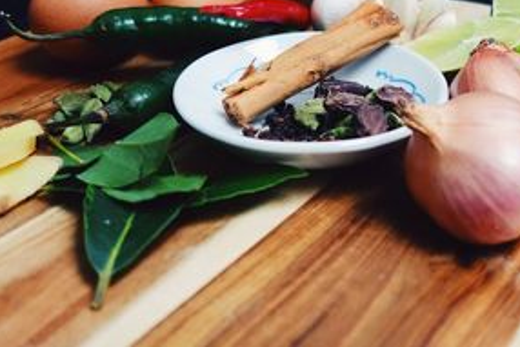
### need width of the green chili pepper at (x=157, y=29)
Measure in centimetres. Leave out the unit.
2

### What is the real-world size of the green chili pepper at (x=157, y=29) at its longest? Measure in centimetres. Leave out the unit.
12

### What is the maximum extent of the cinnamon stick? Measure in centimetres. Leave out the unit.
8

